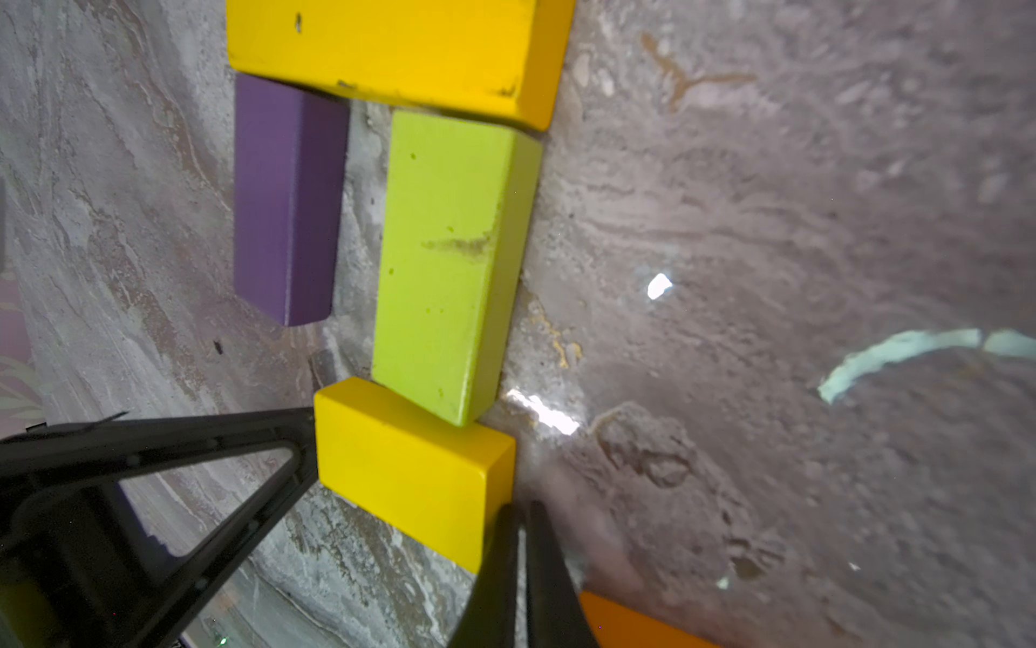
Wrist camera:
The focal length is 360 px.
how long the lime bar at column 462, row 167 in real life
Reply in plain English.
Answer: Roughly 2 inches at its longest.
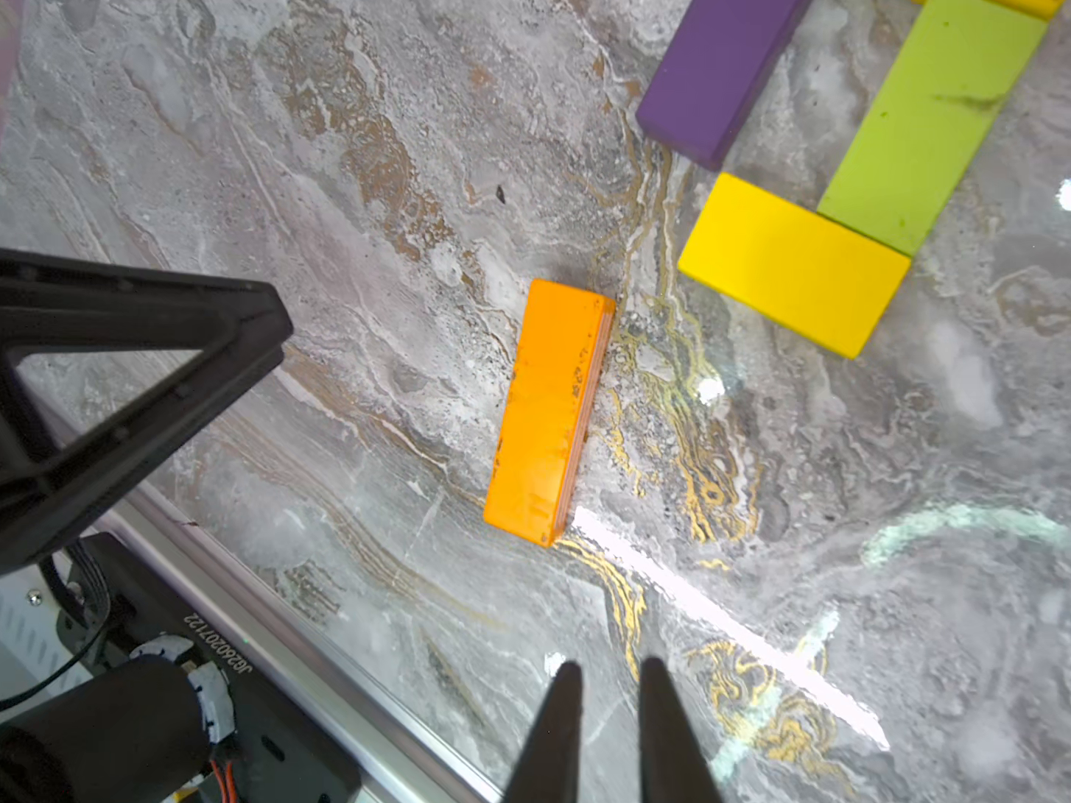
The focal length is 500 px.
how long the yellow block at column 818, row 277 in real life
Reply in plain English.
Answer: Roughly 2 inches at its longest.
